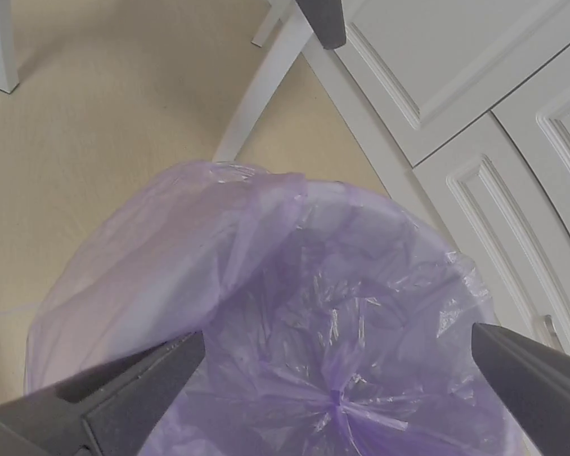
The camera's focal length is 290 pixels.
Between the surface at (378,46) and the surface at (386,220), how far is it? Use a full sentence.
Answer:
The actual distance between the surface at (386,220) and the surface at (378,46) is close to 0.474 m.
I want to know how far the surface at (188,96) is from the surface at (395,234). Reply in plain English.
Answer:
Straight-line distance, the surface at (188,96) to the surface at (395,234): 0.413 m.
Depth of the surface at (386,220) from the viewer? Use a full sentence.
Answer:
The range from the camera to the surface at (386,220) is 0.169 m.
